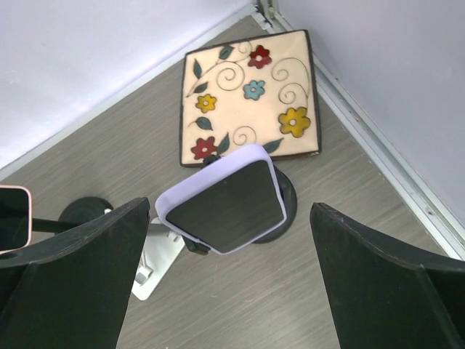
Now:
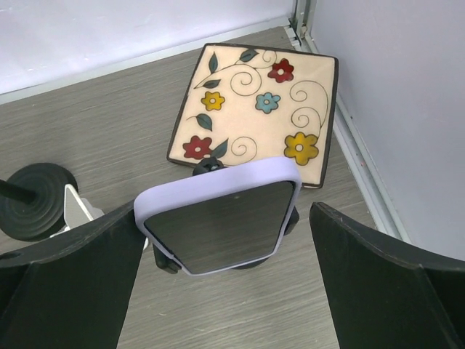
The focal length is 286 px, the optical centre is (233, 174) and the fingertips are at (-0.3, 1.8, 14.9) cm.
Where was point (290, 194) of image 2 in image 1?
[268, 171]
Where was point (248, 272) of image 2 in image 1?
[276, 242]
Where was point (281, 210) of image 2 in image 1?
[270, 185]
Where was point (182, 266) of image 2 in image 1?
[210, 247]
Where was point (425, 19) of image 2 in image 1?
out of view
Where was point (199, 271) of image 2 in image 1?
[227, 249]
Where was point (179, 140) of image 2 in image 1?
[187, 146]
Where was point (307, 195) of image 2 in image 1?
[311, 162]
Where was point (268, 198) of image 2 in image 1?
[254, 177]
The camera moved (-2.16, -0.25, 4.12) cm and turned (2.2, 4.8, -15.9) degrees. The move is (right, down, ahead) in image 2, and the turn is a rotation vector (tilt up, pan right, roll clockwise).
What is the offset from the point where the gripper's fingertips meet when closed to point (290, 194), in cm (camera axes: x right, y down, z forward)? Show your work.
Same point in image 1: (268, 171)
Lens distortion: small
Corrected for the turn = (268, 171) rotated by (-2.2, -4.8, 15.9) degrees = (242, 188)
Disparity in x = 242 - 290 = -48 px
Pixels from centre = 242 - 233 = 9 px
Depth = (focal length * move right - pixels from centre * move ahead) / disparity = (286 * (-2.16) - 9 * 4.12) / (-48) = (-617.76 - 37.08) / (-48) = -654.84 / (-48) = 13.6 cm
Right of the camera = (x - centre x) * depth / focal length = (290 - 233) * 13.6 / 286 = 2.7 cm
Down from the camera = (y - centre y) * depth / focal length = (194 - 174) * 13.6 / 286 = 1.0 cm
Offset = (right, down, depth) - fingertips = (2.7, 1.0, 13.6) - (-0.3, 1.8, 14.9) = (3.0, -0.8, -1.3) cm
Between the fingers? maybe
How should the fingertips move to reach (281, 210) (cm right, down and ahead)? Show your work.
Same point in image 1: (270, 185)
Lens distortion: small
Corrected for the turn = (270, 185) rotated by (-2.2, -4.8, 15.9) degrees = (240, 202)
Disparity in x = 240 - 281 = -41 px
Pixels from centre = 240 - 233 = 7 px
Depth = (focal length * move right - pixels from centre * move ahead) / disparity = (286 * (-2.16) - 7 * 4.12) / (-41) = (-617.76 - 28.84) / (-41) = -646.6 / (-41) = 15.8 cm
Right of the camera = (x - centre x) * depth / focal length = (281 - 233) * 15.8 / 286 = 2.7 cm
Down from the camera = (y - centre y) * depth / focal length = (210 - 174) * 15.8 / 286 = 2.0 cm
Offset = (right, down, depth) - fingertips = (2.7, 2.0, 15.8) - (-0.3, 1.8, 14.9) = (3.0, 0.2, 0.9) cm
Between the fingers? maybe
